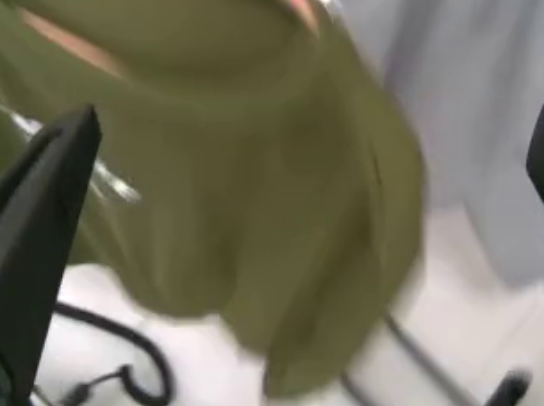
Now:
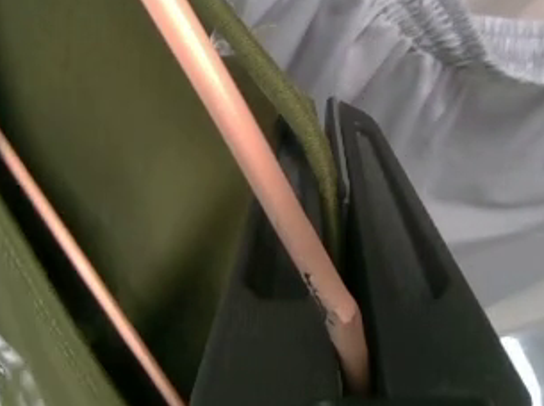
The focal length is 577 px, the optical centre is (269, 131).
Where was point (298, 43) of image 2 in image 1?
out of view
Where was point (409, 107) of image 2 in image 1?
out of view
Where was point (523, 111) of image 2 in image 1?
out of view
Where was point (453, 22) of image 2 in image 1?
out of view
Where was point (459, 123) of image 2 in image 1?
out of view
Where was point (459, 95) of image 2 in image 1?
out of view
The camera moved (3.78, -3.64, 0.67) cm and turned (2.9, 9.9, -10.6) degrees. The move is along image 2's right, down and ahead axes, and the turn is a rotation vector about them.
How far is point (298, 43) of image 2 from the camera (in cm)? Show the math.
In image 1: out of view, so can't triangulate
Depth ≈ 36.1 cm
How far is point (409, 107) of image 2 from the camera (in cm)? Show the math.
In image 1: out of view, so can't triangulate
Depth ≈ 39.4 cm
